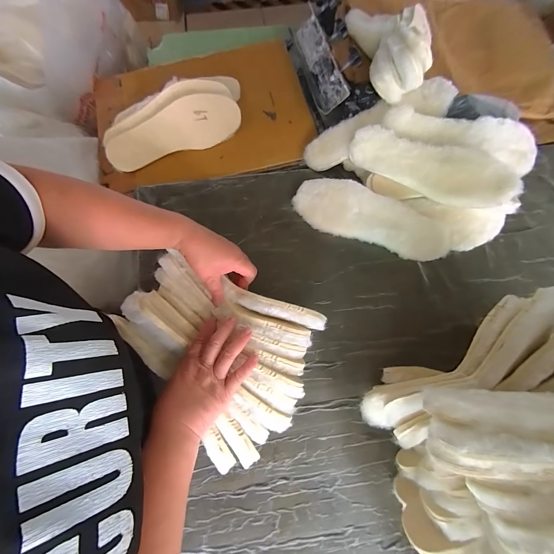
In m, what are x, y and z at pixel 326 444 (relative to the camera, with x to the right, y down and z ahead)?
(0.082, 0.276, 0.448)

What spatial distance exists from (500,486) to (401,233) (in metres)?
0.37

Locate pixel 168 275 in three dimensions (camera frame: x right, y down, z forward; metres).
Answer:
(-0.175, -0.003, 0.437)

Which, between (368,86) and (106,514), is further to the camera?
(368,86)

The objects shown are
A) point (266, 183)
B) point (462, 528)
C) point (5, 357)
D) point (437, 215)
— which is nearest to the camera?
point (5, 357)

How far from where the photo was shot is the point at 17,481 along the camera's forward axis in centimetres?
16.7

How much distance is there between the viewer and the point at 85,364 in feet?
0.71

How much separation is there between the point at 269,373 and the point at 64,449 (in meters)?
0.23

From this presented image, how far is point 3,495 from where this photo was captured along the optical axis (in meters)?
0.16

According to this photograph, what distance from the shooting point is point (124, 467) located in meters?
0.22

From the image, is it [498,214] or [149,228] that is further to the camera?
[498,214]

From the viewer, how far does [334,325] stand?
0.50 meters

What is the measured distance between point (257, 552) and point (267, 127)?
76.9 centimetres

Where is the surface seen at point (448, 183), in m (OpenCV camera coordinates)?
(0.285, -0.156, 0.452)

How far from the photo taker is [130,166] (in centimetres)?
57.1

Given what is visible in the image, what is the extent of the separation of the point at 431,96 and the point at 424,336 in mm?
447

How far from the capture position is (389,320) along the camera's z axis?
49.9 centimetres

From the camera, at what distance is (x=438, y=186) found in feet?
1.51

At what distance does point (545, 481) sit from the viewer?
0.793ft

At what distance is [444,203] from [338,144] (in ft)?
0.72

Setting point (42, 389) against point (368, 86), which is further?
point (368, 86)

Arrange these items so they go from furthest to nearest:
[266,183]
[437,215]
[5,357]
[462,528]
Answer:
[266,183], [437,215], [462,528], [5,357]

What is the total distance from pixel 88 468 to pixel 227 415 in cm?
18.4
